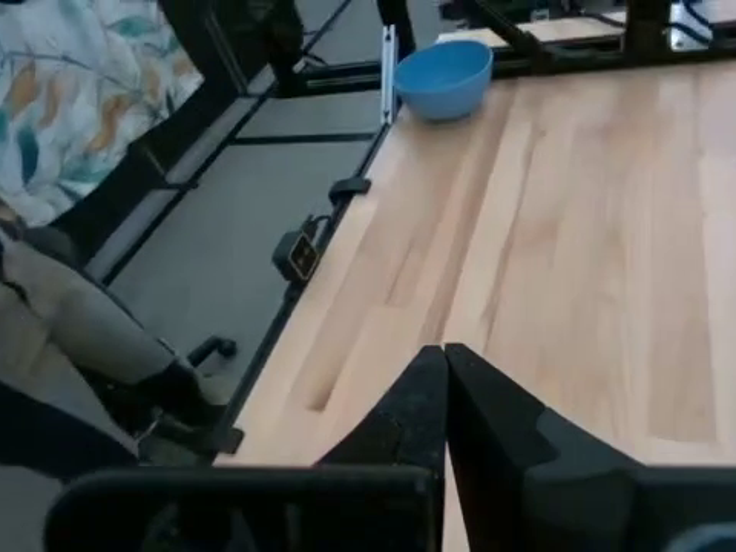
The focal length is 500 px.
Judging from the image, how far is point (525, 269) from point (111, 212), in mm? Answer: I get 2514 millimeters.
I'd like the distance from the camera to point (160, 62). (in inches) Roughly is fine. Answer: 107 inches or so.
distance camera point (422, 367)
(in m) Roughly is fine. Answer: Estimated at 0.09 meters.
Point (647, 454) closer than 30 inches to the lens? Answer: yep
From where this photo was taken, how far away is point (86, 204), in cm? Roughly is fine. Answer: Around 242 centimeters.
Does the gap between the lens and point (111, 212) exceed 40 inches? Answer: yep
